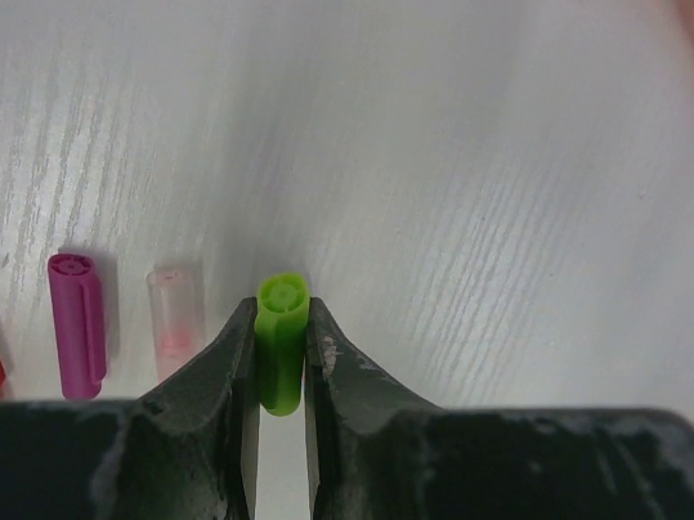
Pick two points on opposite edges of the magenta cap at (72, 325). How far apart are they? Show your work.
Actual span ≈ 1.3 cm
Endpoints: (54, 328), (105, 321)
Span in pixels = sqrt((105 - 54)^2 + (328 - 321)^2) = 51 px
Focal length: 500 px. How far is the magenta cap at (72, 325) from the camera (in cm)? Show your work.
Distance = focal length * actual span / span in pixels = 500 * 1.3 / 51 = 12.7 cm
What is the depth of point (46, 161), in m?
0.127
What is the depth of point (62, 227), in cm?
13.3
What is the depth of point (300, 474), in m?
0.172
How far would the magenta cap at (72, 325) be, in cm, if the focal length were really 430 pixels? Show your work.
Distance = focal length * actual span / span in pixels = 430 * 1.3 / 51 = 11.0 cm
